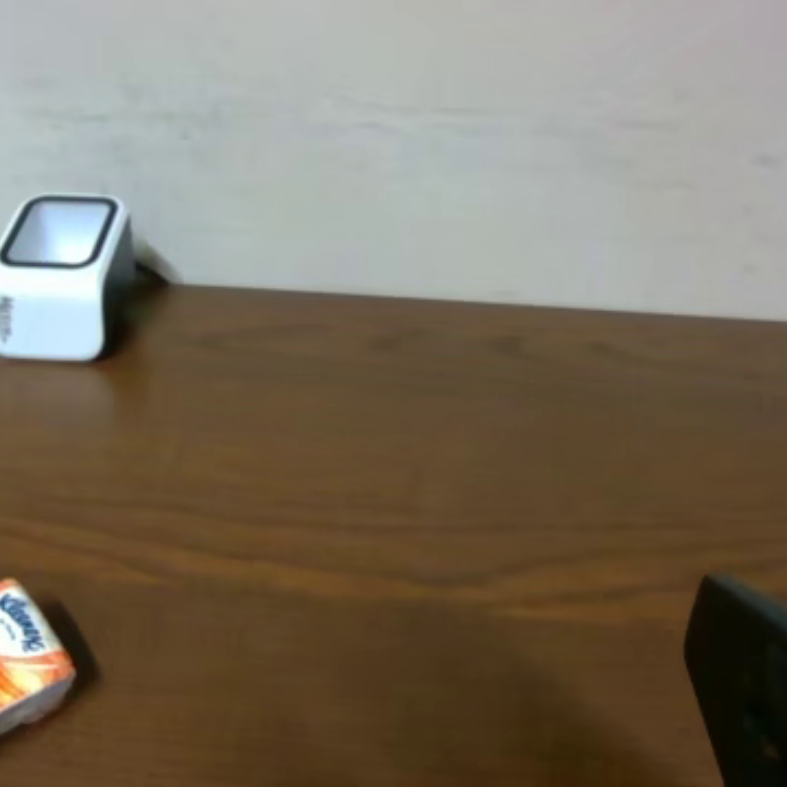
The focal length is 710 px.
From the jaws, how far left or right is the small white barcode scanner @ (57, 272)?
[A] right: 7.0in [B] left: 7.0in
B
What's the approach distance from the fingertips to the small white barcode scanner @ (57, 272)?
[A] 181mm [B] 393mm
B
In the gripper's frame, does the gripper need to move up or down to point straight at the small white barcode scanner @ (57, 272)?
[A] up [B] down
B
